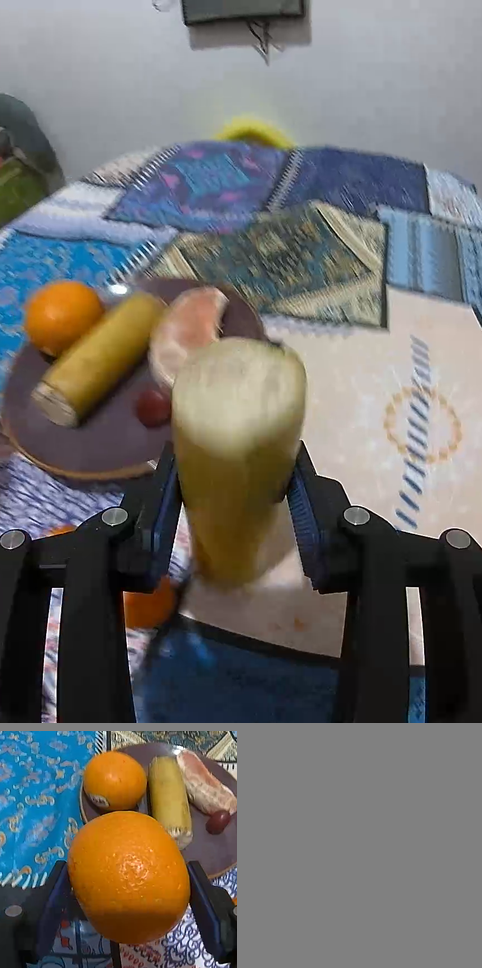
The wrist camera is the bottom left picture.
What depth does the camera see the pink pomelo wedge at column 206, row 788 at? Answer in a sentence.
The estimated depth of the pink pomelo wedge at column 206, row 788 from the camera is 9.2 in.
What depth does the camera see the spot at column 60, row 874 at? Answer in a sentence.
The estimated depth of the spot at column 60, row 874 from the camera is 4.0 in.
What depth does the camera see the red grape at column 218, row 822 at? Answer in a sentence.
The estimated depth of the red grape at column 218, row 822 from the camera is 8.8 in.
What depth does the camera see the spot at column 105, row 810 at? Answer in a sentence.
The estimated depth of the spot at column 105, row 810 from the camera is 8.6 in.
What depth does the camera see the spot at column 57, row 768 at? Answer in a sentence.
The estimated depth of the spot at column 57, row 768 from the camera is 9.9 in.
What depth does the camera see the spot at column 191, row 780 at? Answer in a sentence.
The estimated depth of the spot at column 191, row 780 from the camera is 9.5 in.
